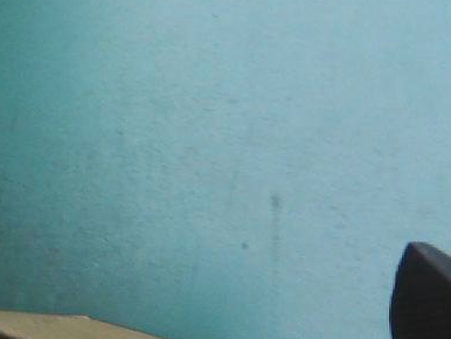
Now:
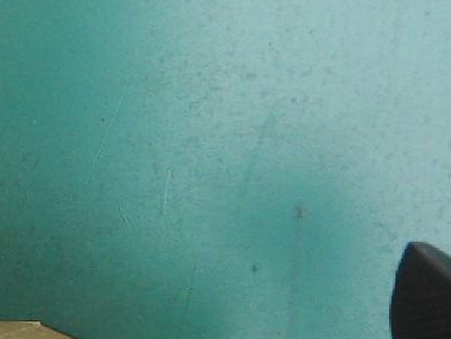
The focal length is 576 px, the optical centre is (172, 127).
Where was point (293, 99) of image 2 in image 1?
[266, 119]
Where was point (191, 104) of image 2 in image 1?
[189, 123]
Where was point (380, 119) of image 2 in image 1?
[328, 132]
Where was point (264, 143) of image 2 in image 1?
[246, 150]
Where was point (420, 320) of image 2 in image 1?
on the gripper
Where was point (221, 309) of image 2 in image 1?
[219, 280]
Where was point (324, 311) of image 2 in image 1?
[299, 275]
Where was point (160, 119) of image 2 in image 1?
[165, 135]
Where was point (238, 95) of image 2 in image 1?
[225, 116]
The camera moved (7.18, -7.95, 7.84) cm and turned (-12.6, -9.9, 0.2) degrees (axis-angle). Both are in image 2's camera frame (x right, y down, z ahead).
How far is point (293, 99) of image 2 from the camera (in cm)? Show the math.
Same point in image 1: (266, 119)
Lens distortion: small
Without the rotation = (266, 119) rotated by (12.6, 9.9, -0.2) degrees = (377, -14)
Shift in y = -14 - 99 = -113 px
Pixels from centre = -14 - 127 = -141 px
Depth = (focal length * move down - pixels from centre * move ahead) / shift = (576 * (-7.95) - (-141) * 7.84) / (-113) = (-4579.2 - (-1105.44)) / (-113) = -3473.76 / (-113) = 30.7 cm
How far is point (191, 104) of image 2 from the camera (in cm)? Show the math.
Same point in image 1: (189, 123)
Lens distortion: small
Without the rotation = (189, 123) rotated by (12.6, 9.9, -0.2) degrees = (292, -8)
Shift in y = -8 - 104 = -112 px
Pixels from centre = -8 - 127 = -135 px
Depth = (focal length * move down - pixels from centre * move ahead) / shift = (576 * (-7.95) - (-135) * 7.84) / (-112) = (-4579.2 - (-1058.4)) / (-112) = -3520.8 / (-112) = 31.4 cm
